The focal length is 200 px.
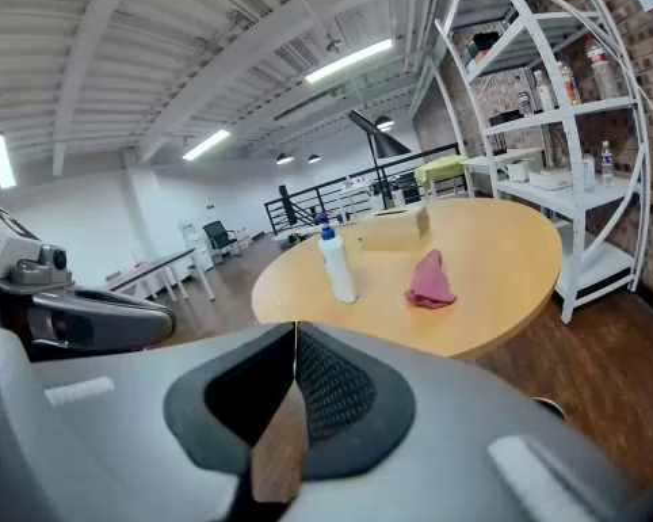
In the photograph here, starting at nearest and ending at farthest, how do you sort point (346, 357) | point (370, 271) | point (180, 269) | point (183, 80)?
point (346, 357), point (370, 271), point (183, 80), point (180, 269)

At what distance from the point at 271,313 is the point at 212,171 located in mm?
4981

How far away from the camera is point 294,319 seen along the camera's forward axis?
1.476 feet

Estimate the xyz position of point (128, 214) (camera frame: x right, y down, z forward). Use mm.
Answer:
(-3467, -671, 2560)

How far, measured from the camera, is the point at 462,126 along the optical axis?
2.521 meters

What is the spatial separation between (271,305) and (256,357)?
0.470 meters

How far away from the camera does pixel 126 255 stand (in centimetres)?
255.8

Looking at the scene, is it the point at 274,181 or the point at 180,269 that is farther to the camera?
the point at 274,181

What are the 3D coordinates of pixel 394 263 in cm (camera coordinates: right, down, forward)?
(17.9, 1.0, 53.6)

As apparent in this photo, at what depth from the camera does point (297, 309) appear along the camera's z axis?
484mm

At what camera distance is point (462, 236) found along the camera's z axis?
0.529 meters

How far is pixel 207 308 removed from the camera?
222.2 cm

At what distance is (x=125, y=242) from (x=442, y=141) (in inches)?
250.58

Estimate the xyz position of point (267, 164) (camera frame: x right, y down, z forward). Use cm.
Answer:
(-148.1, -243.6, 467.9)

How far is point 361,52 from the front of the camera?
159.6 centimetres

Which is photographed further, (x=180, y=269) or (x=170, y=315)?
(x=180, y=269)

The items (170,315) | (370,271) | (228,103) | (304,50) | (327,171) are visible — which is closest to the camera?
(170,315)

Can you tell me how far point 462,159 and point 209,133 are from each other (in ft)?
14.540

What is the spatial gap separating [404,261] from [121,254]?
4111 millimetres

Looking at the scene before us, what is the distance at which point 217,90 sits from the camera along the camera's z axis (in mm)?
1757

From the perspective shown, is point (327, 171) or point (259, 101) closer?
point (259, 101)

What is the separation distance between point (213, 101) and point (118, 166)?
2186 mm

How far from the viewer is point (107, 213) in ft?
7.348
